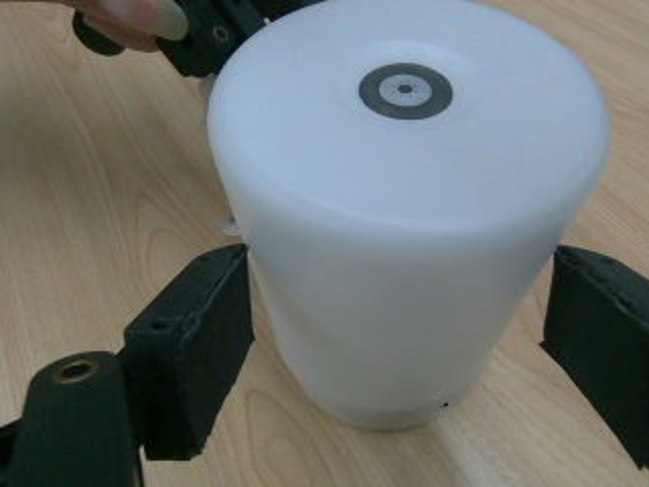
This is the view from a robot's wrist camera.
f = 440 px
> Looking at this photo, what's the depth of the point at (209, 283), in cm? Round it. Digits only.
8
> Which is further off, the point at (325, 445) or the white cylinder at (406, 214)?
point at (325, 445)
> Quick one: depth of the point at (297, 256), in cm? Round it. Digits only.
9
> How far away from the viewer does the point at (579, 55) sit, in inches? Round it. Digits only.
11
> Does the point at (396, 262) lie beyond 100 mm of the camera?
No
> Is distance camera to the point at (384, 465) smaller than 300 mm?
Yes
